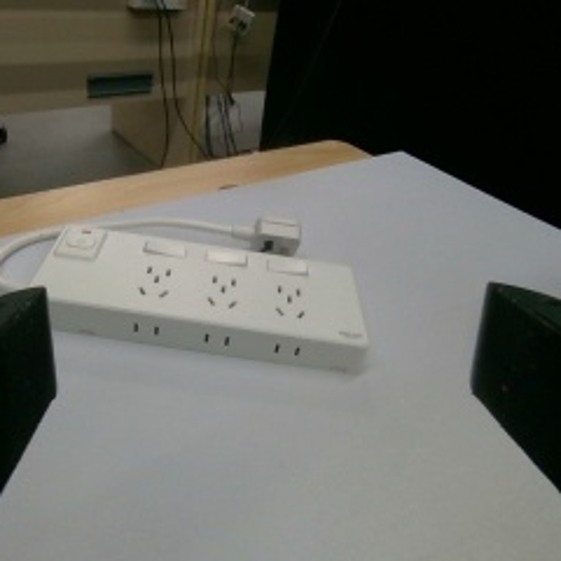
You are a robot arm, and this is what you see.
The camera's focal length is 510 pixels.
longest dimension the strip at (204, 295)
Give it in centimeters. A rough figure will do.
~21 centimetres

camera to the strip at (204, 295) distance pls
Give it in centimeters. A rough figure will do.
~33 centimetres

